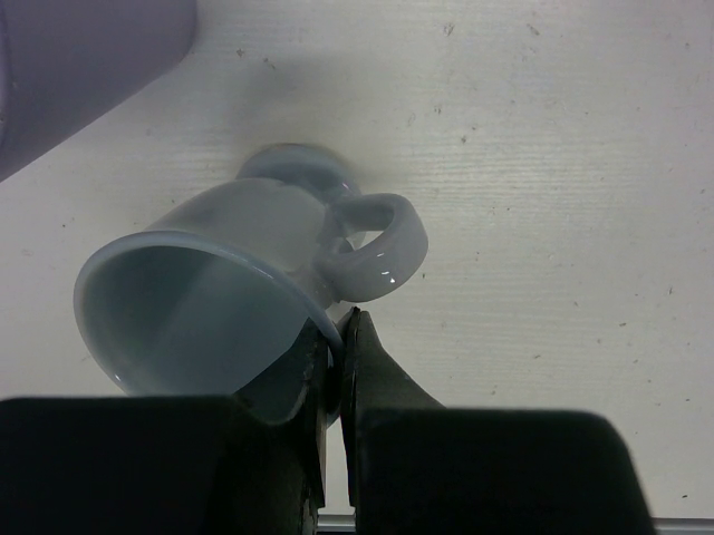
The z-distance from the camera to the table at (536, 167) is 20 cm.
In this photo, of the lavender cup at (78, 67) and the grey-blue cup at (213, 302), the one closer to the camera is the lavender cup.
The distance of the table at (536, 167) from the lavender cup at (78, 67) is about 18 cm.
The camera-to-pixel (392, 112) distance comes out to 19 cm.
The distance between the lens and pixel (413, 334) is 25 cm.
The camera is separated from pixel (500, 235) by 22 cm.
